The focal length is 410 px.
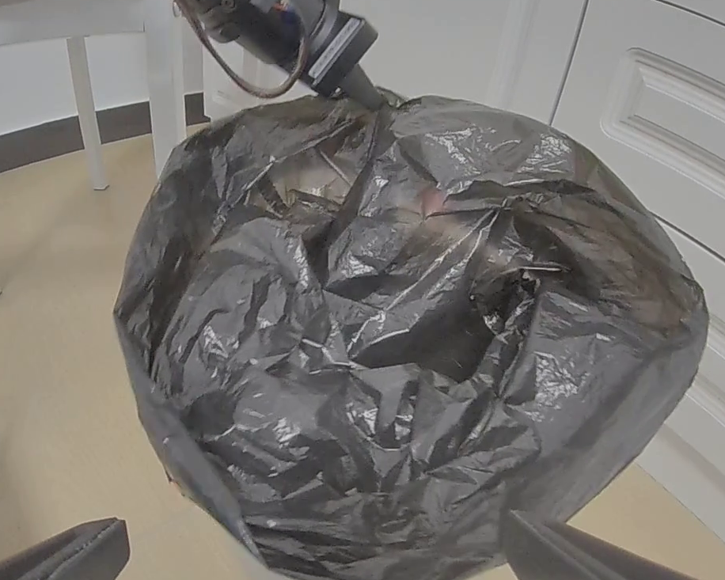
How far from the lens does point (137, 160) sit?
879 millimetres

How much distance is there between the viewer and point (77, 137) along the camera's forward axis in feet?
2.843

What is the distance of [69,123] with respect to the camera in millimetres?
835

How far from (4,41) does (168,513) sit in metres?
0.473

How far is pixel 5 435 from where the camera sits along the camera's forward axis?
324 millimetres

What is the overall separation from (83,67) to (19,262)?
38.5 centimetres

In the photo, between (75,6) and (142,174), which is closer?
(75,6)

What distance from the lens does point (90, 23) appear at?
0.271 m

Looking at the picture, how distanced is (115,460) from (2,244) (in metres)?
0.523

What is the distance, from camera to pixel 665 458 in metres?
0.407

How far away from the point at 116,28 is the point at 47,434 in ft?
1.333

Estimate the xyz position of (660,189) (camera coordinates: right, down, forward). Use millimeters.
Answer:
(278, -95, 339)

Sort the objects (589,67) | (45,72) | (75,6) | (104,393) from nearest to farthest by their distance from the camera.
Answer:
(75,6)
(589,67)
(104,393)
(45,72)

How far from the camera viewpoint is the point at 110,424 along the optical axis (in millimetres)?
370

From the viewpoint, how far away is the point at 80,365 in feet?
1.372

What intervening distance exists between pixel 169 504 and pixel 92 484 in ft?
0.273

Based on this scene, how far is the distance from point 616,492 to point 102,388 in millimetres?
605

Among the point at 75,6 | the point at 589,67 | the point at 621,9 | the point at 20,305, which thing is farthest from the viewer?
the point at 20,305

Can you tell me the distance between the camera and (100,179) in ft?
2.453

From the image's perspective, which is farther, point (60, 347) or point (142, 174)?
point (142, 174)

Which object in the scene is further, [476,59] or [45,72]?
[45,72]

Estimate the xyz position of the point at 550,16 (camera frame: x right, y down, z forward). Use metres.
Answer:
(0.191, -0.269, 0.352)

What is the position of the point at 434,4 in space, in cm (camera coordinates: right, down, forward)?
(9.2, -33.5, 43.3)
